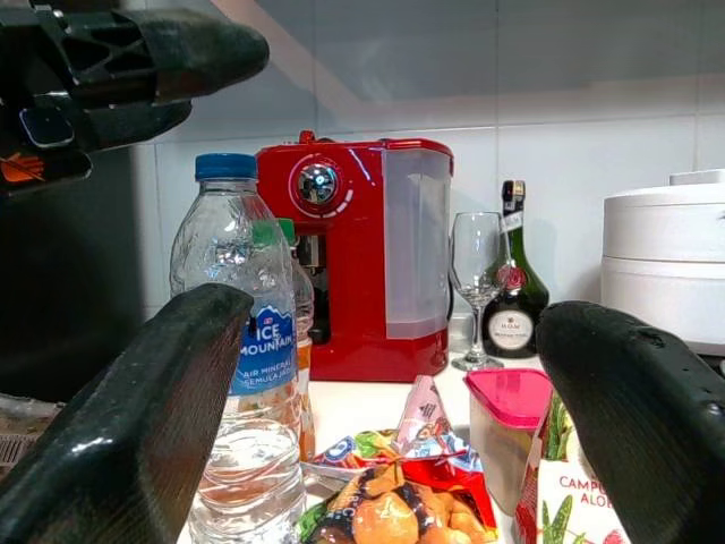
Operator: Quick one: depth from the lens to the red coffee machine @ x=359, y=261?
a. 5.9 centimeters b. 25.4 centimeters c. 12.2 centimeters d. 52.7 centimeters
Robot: d. 52.7 centimeters
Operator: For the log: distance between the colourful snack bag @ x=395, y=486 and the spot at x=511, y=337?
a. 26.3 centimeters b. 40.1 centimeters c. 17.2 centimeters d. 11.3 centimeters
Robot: b. 40.1 centimeters
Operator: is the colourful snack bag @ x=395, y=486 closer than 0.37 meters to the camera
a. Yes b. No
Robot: a. Yes
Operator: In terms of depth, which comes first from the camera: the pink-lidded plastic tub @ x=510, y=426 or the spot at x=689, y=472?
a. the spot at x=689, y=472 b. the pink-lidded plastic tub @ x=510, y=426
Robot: a. the spot at x=689, y=472
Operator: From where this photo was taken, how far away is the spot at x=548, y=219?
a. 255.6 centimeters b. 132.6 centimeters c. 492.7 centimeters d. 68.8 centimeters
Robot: d. 68.8 centimeters
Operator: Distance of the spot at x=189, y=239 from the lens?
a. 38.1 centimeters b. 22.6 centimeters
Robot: b. 22.6 centimeters
